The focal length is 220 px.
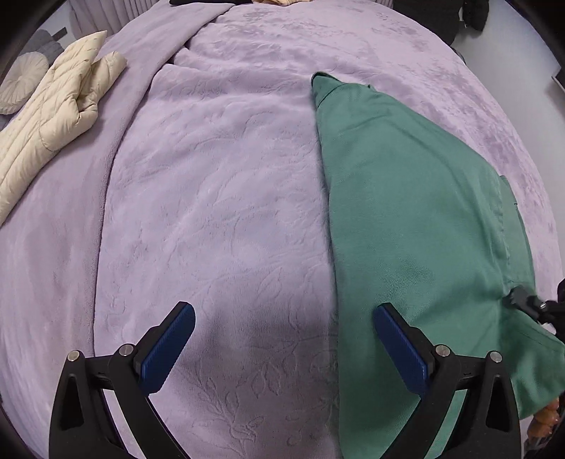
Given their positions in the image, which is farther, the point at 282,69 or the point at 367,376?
the point at 282,69

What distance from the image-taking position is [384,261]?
0.14 m

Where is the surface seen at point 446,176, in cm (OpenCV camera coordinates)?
(15.4, -6.1, 15.8)

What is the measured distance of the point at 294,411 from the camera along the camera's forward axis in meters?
0.14

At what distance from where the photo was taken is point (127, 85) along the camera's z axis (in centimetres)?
21.2

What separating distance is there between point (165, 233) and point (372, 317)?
0.18 metres

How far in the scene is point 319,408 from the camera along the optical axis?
0.454 feet

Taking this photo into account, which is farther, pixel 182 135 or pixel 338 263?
pixel 182 135

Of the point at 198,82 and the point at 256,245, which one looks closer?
the point at 256,245

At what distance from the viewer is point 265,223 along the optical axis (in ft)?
0.59

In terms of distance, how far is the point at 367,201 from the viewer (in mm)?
158

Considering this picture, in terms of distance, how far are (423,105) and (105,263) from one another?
0.43m

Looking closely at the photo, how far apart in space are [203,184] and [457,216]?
0.24 metres

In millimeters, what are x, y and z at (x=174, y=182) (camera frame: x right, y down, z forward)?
(-107, -57, 191)

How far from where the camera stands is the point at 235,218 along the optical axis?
180mm

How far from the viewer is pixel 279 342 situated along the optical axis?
0.508 ft

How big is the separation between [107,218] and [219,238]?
0.467ft

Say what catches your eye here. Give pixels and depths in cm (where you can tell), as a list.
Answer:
- lilac blanket (219,198): 18.5 cm
- round grey cushion (23,81)
- cream quilted jacket (49,117)
